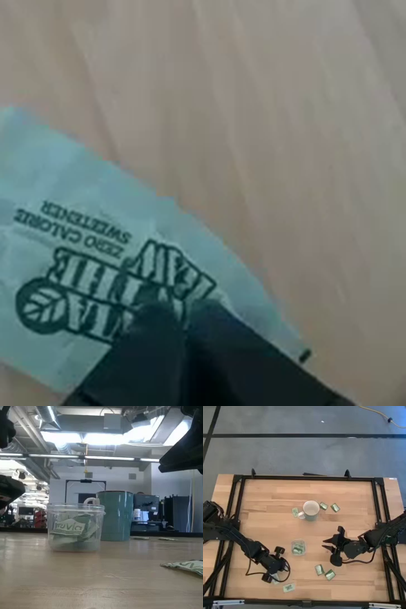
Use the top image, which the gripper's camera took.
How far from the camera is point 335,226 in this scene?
0.120 meters

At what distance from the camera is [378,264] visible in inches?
4.73

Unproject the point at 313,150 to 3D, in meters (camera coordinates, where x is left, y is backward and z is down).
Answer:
(-0.017, -0.122, -0.008)

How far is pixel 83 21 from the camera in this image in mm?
119

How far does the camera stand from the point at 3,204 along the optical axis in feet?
0.358

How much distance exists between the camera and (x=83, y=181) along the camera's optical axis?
0.367 ft

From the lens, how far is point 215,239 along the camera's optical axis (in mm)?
115

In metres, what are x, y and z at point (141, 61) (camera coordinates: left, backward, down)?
(0.011, -0.119, -0.023)

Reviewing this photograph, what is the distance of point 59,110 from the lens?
116mm

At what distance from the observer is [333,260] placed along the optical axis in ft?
0.390

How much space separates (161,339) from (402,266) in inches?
1.89

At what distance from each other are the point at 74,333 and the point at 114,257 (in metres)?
0.013

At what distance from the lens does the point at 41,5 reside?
0.388ft

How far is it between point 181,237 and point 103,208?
1.3cm

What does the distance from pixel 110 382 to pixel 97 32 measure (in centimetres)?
6.4

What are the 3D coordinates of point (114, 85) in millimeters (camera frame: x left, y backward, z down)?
(15, -118, -19)
